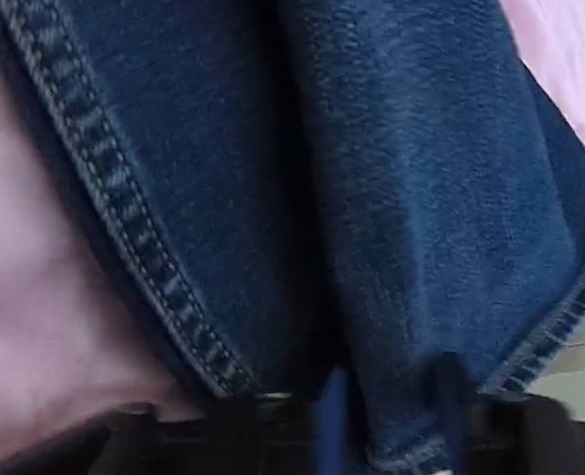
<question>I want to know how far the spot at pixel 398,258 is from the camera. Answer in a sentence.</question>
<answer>The photo places the spot at pixel 398,258 at a depth of 4.7 inches.</answer>
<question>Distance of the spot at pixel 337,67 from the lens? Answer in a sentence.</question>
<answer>Seen from the camera, the spot at pixel 337,67 lies at a depth of 4.6 inches.</answer>
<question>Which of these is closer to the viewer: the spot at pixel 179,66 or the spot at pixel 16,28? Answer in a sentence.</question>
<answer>Measured from the camera, the closer of the spot at pixel 179,66 and the spot at pixel 16,28 is the spot at pixel 16,28.</answer>
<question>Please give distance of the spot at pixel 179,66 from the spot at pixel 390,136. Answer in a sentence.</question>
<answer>The real-world distance between the spot at pixel 179,66 and the spot at pixel 390,136 is approximately 1.7 inches.</answer>
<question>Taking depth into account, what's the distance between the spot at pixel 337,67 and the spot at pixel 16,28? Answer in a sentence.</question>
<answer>The distance separating the spot at pixel 337,67 and the spot at pixel 16,28 is roughly 2.4 inches.</answer>
